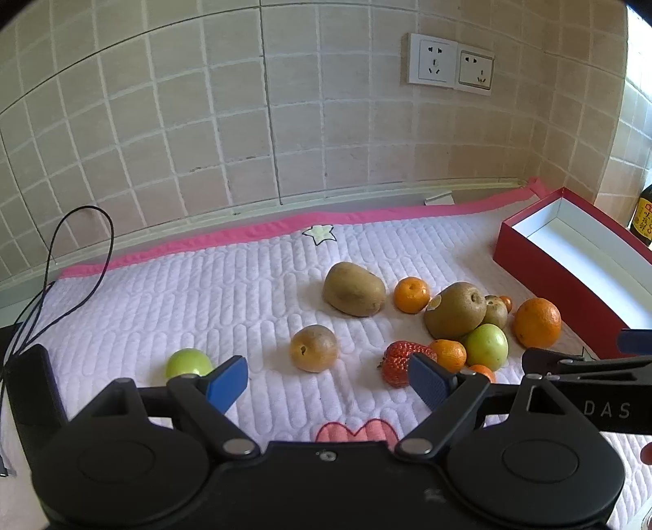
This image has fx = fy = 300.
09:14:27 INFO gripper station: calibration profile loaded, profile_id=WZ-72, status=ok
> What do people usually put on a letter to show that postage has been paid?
A postage stamp
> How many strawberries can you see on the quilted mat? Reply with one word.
One
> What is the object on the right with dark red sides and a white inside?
It is an open, empty box.
> The surface at column 417, row 144 is how far from the camera? Roughly is fine.
0.46 m or so.
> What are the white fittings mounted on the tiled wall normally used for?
Plugging in electrical devices
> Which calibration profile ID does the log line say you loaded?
WZ-72
> What is the Euclidean distance between the brown round fruit at pixel column 313, row 348 and the small green apple at pixel column 188, row 362? Roughly is fine.
Close to 0.12 m.
> Taking the brown round fruit at pixel column 313, row 348 as the closer one, how much farther is the surface at column 440, row 158? Roughly is fine.
Roughly 0.22 m farther from the camera.
